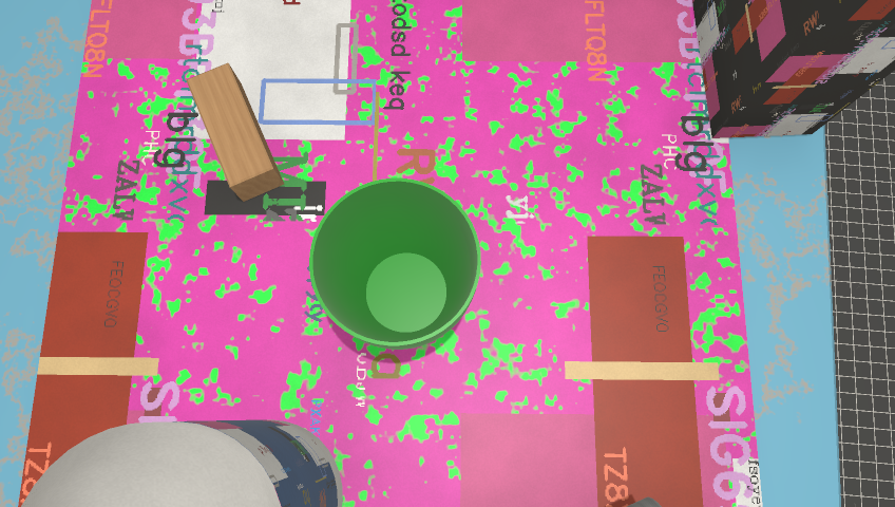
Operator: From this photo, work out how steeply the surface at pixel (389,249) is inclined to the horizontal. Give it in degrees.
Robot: 69 degrees
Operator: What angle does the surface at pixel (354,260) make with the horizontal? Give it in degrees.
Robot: 75 degrees
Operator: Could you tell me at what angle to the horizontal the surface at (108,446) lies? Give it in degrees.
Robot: 61 degrees
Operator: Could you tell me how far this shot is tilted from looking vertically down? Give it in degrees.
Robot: 13 degrees
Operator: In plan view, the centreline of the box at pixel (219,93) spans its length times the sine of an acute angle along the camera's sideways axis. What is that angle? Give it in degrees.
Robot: 24 degrees
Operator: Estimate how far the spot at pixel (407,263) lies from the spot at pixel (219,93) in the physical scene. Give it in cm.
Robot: 12 cm
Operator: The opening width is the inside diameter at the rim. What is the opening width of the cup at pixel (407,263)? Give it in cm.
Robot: 6 cm
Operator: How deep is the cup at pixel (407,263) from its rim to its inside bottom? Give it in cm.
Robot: 7 cm
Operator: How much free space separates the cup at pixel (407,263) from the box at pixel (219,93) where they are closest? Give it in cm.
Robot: 5 cm
